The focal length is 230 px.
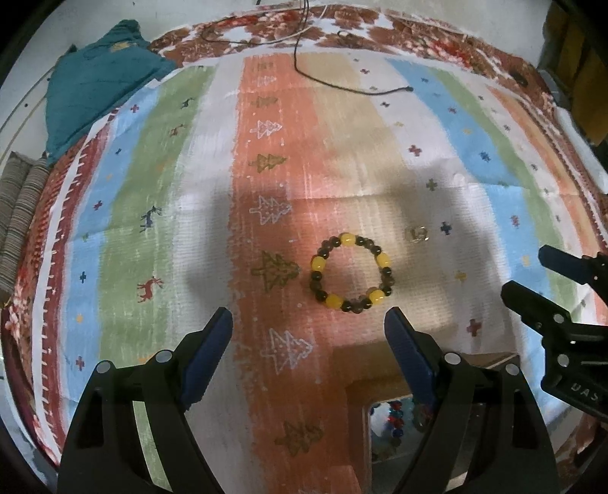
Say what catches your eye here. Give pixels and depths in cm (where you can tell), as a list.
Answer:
- striped cloth (151, 212): 22.7 cm
- black cable (342, 88)
- bracelet (350, 273)

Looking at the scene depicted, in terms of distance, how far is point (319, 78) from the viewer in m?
0.33

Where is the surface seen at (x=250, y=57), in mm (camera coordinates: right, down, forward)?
(-124, -417, 366)

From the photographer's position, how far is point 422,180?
9.88 inches

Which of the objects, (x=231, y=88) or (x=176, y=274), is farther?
(x=231, y=88)

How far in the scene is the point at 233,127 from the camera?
279mm

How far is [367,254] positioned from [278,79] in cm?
33.8

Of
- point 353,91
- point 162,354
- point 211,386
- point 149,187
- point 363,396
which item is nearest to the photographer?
point 162,354

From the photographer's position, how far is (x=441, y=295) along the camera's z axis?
0.20 meters

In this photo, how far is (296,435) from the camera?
15.1cm

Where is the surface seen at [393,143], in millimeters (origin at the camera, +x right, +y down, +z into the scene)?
(114, -142, 272)

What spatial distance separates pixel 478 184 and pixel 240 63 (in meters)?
0.49

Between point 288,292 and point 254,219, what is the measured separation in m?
0.08

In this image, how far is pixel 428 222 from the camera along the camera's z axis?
0.764ft

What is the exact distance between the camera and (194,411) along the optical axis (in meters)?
0.15

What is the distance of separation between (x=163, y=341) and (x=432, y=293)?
0.27m

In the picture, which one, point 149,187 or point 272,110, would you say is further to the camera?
point 272,110

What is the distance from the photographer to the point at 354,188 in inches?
9.69
